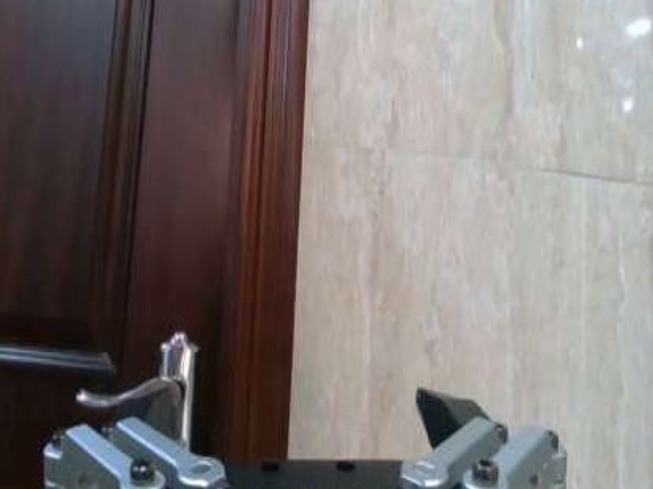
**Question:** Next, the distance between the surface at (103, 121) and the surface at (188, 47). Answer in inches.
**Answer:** 5.1 inches

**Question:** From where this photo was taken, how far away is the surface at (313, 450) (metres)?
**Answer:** 0.527 metres

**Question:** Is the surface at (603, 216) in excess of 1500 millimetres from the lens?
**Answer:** no

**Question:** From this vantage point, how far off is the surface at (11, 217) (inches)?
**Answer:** 22.7 inches

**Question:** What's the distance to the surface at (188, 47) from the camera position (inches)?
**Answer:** 25.2 inches

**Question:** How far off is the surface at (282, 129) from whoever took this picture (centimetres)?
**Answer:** 53.1 centimetres

